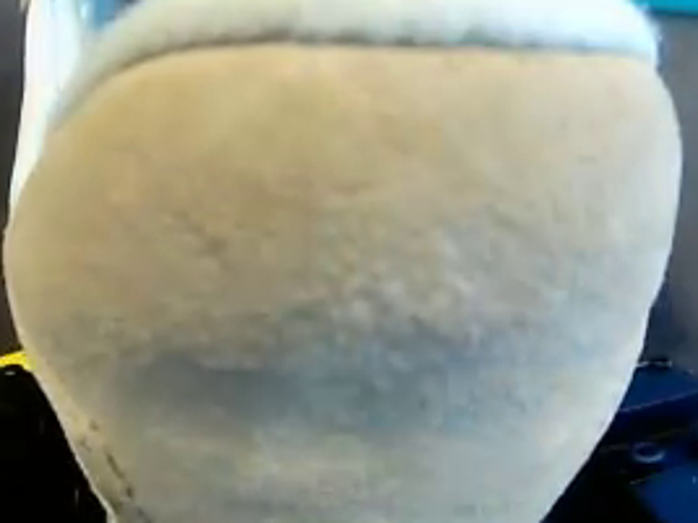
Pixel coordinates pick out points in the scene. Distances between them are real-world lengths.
[request] Based on this photo, what's the distance between the spot at pixel [683, 14] and the spot at pixel [300, 519]?
[reply] around 16.7 in
[request] depth from camera for the spot at pixel [464, 386]
[reply] around 1.9 in
[request] Report the depth value at the spot at pixel [300, 519].
[reply] around 2.0 in
[request] Is the distance from the camera to the spot at pixel [683, 14] greater than the distance to the spot at pixel [696, 97]? (Y/N)
[reply] Y
